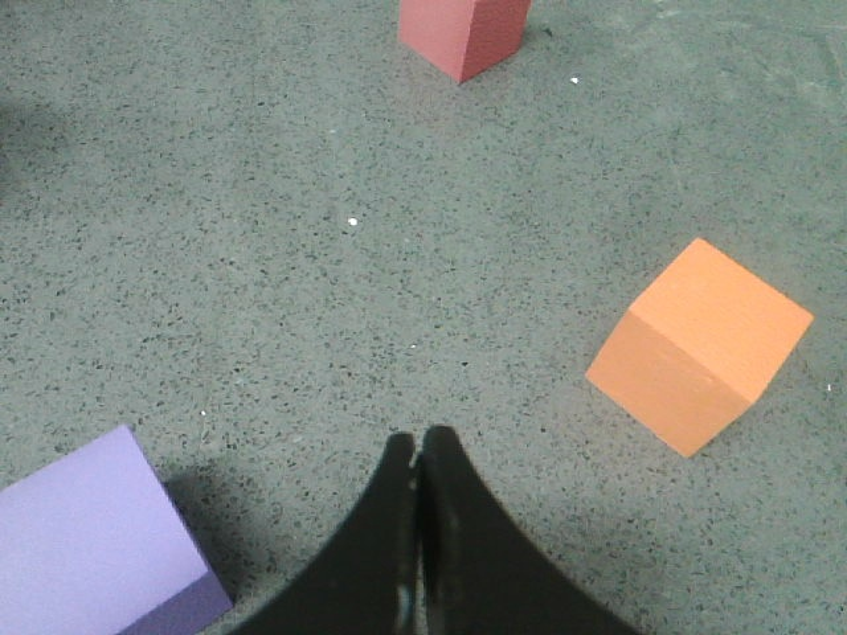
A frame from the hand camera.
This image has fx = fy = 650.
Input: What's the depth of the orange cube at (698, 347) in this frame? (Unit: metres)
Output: 0.267 m
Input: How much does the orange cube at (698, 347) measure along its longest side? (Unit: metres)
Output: 0.083 m
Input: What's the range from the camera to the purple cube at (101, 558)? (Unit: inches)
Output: 7.8 in
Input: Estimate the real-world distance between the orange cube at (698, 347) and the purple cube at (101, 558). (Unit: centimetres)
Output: 22.8 cm
